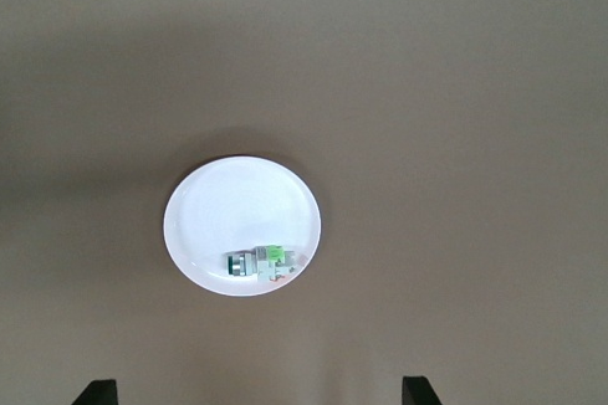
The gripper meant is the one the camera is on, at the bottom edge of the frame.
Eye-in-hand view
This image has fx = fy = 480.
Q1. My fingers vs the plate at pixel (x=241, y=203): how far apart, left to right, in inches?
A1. Left 2 inches.

